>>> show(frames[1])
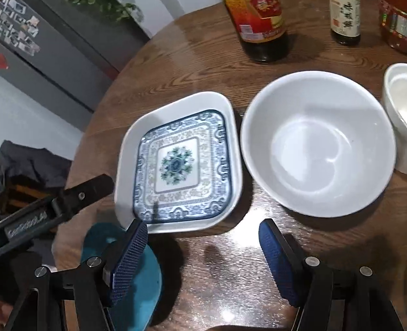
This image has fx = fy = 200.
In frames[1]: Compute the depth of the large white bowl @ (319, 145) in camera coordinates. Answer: Roughly 15.3cm.
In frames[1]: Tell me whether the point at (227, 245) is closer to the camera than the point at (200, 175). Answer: Yes.
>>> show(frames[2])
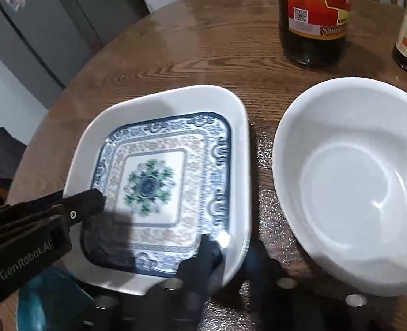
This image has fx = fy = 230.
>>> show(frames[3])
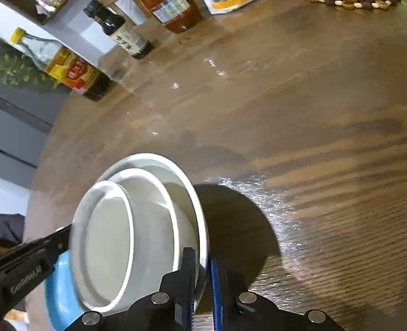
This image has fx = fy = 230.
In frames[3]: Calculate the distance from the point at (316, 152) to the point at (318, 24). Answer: Roughly 17.3cm.
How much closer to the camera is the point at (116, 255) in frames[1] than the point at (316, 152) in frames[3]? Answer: 7.1cm.
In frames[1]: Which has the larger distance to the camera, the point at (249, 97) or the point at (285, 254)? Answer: The point at (249, 97).
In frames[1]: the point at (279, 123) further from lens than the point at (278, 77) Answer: No.
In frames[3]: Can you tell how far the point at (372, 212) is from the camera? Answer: Roughly 11.2cm.
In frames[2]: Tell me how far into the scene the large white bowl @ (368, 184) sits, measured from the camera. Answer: Roughly 11.2cm.
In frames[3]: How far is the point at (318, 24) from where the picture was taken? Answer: Roughly 20.0cm.
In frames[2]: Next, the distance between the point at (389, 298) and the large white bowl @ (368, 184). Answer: Roughly 7.5cm.
